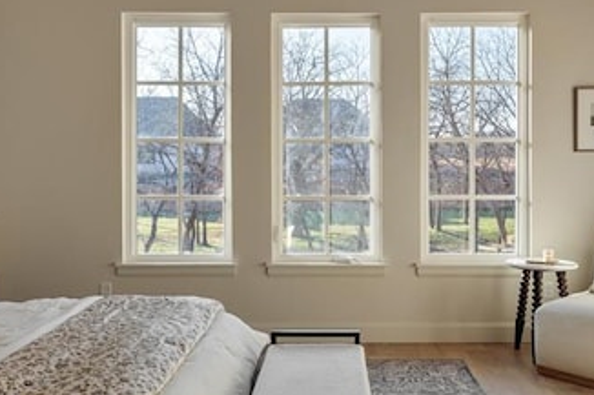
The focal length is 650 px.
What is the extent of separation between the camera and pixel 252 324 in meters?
4.66

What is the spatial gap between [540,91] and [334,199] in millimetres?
1652

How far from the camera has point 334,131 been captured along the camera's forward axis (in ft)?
15.5

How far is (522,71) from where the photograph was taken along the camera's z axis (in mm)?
4691

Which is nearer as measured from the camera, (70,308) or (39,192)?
(70,308)

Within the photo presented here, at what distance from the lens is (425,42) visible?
15.2ft

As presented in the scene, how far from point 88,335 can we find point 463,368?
2.51 meters

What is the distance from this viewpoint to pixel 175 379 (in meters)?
2.09

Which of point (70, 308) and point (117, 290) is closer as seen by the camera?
point (70, 308)

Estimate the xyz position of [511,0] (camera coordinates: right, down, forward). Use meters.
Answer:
(1.52, -1.39, 4.57)

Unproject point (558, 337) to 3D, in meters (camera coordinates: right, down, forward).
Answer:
(1.54, 0.83, 3.81)

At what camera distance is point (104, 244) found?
183 inches

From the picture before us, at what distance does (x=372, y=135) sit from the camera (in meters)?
4.71

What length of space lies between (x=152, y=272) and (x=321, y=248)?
1219 mm

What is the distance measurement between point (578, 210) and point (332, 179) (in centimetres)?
177

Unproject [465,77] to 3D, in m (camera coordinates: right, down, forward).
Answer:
(1.23, -0.87, 4.70)

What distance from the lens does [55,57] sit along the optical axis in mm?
4633

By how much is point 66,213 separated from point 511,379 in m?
3.16

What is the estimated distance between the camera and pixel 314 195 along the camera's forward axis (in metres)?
4.72

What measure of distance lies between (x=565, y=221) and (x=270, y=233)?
210 cm
